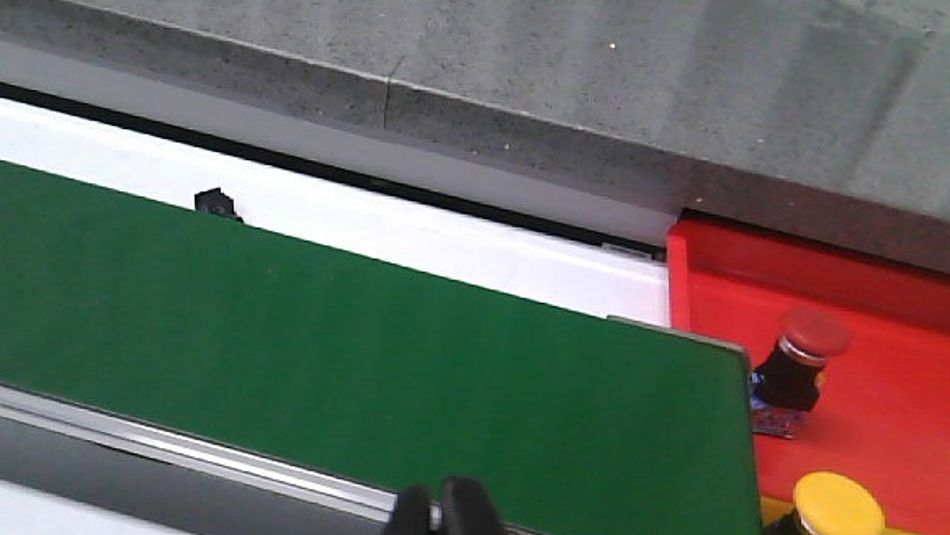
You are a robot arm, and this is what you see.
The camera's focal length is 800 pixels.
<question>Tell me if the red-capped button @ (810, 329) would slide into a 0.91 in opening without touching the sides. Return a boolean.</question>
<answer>False</answer>
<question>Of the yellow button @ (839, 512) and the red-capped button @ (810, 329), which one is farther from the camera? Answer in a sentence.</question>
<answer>The red-capped button is further.</answer>
